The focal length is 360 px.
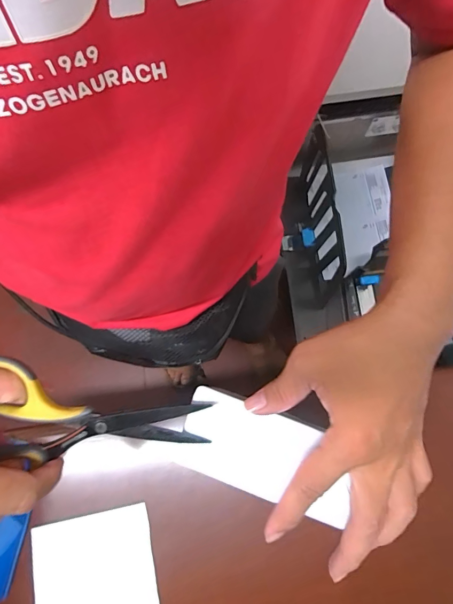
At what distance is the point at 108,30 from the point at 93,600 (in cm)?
54.6

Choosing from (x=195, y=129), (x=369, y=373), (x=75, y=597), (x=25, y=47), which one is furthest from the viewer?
(x=75, y=597)

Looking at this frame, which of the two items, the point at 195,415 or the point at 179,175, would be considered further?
the point at 195,415

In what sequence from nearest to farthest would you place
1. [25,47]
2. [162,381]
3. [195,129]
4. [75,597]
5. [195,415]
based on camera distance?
[25,47] < [195,129] < [195,415] < [75,597] < [162,381]

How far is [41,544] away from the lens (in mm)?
428

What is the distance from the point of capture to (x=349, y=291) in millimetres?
899

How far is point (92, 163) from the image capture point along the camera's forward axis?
0.189 m

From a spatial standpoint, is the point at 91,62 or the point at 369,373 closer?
the point at 91,62

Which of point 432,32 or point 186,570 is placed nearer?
point 432,32

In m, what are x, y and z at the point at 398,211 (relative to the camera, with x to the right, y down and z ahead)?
(0.122, -0.064, 0.254)

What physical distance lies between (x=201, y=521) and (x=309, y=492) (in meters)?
0.310

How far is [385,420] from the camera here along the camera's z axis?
21.6 cm

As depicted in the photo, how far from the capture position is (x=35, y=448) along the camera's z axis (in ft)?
0.803

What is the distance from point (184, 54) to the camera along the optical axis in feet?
0.497

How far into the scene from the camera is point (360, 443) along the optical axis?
0.209 meters

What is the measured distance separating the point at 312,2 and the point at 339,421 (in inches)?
8.48

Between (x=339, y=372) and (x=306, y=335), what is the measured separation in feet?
2.033

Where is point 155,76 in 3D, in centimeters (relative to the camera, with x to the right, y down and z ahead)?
(-3.1, -9.9, 15.7)

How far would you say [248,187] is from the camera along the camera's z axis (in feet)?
0.788

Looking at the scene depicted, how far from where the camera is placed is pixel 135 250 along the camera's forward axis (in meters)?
0.248

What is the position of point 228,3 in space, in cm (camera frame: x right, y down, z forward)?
(0.1, -11.6, 14.0)

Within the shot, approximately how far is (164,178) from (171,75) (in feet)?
0.178

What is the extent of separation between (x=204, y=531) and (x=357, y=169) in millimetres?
883
